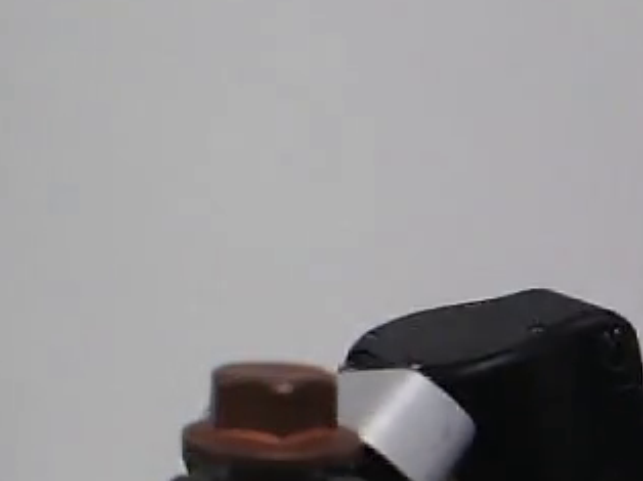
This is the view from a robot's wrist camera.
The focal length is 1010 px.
**Question:** Seen from the camera, which is farther off, the bolt at x=269, y=412 or the spot at pixel x=48, y=334?
**Answer:** The spot at pixel x=48, y=334

**Question:** Say the depth of the spot at pixel x=265, y=21.
**Answer:** 64.4cm

**Question:** Guess how far the spot at pixel x=381, y=44 is from the lens.
**Answer:** 62.1cm

**Question:** hey which is further back, the spot at pixel x=621, y=156 or the spot at pixel x=560, y=434
**Answer:** The spot at pixel x=621, y=156

